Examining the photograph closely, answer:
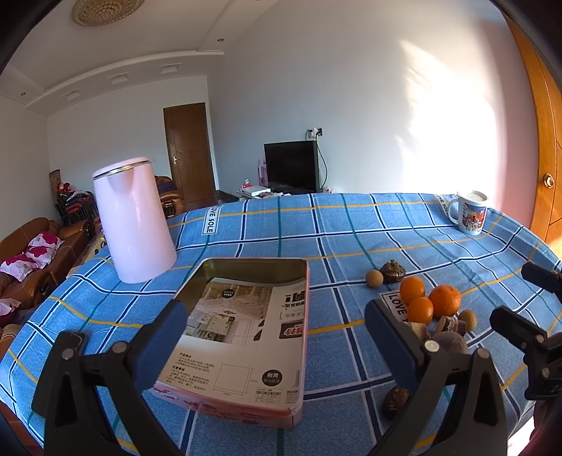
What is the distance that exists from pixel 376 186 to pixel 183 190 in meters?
3.779

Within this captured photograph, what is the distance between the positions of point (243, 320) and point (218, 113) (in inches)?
161.68

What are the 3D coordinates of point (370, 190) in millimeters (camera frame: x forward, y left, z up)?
(1432, -694, 361)

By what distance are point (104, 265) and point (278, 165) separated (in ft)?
6.267

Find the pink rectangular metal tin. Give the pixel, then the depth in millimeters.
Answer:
(246, 316), 253 millimeters

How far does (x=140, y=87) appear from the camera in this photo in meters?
2.724

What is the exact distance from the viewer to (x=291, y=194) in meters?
1.956

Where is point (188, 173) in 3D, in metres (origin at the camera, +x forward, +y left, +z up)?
(4.002, 1.763, 1.357)

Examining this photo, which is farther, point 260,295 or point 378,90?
point 378,90

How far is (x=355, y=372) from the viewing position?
164 millimetres

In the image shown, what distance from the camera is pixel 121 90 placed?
99.13 inches

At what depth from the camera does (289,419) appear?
0.112 meters

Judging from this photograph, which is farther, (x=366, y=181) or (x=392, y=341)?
(x=366, y=181)

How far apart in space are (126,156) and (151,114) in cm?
94.1

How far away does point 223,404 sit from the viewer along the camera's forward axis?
0.114 m

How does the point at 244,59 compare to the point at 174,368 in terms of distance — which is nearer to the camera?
the point at 174,368

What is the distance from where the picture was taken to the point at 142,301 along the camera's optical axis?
280 millimetres

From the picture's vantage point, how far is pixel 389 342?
7.7cm
